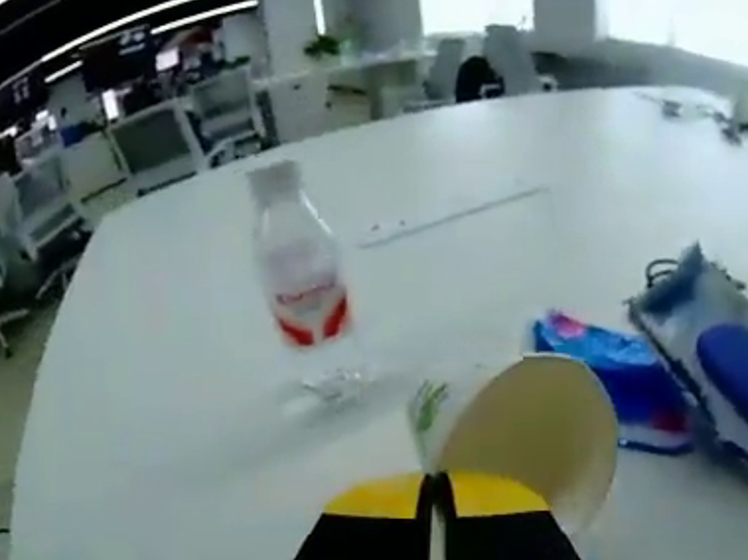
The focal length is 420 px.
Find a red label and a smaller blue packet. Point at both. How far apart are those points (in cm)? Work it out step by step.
Red label: pixel (314, 322), depth ≈ 24.7 cm
Smaller blue packet: pixel (618, 371), depth ≈ 26.5 cm
Difference across the image ≈ 20.4 cm
Depth difference = 26.5 - 24.7 = 1.8 cm
Total distance = √(difference across the image² + depth difference²) = √(20.4² + 1.8²) = 20.5 cm
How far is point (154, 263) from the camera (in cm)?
51.6
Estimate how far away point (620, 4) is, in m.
2.058
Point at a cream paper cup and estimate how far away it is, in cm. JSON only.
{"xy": [529, 432], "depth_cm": 12.2}
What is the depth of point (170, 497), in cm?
23.1
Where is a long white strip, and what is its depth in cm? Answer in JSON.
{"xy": [441, 213], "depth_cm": 53.1}
